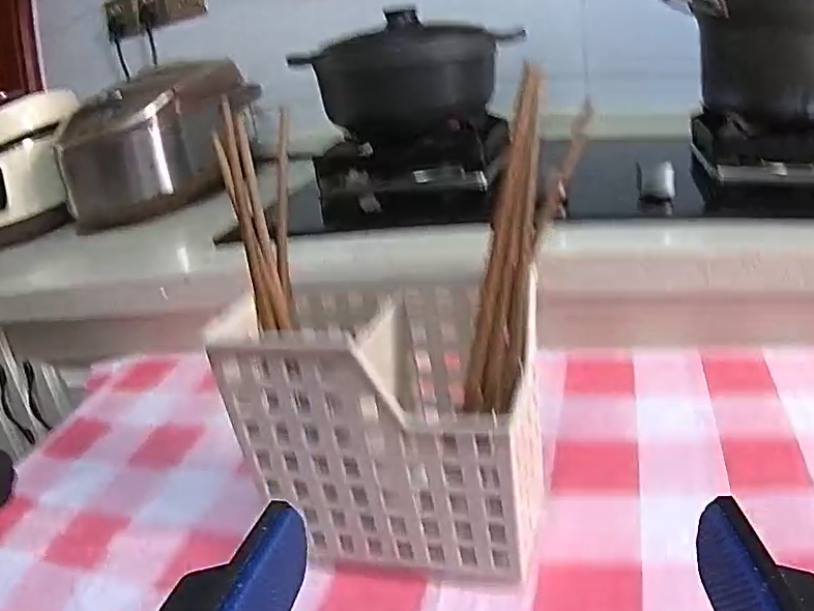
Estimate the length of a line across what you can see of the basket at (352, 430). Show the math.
True size ≈ 15.0 cm
Edge pixels: (369, 289), (379, 567)
Size in pixels = √((379 − 369)² + (567 − 289)²) = 278 px
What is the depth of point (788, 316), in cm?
50.4
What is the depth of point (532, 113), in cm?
29.1
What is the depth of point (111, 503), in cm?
40.1
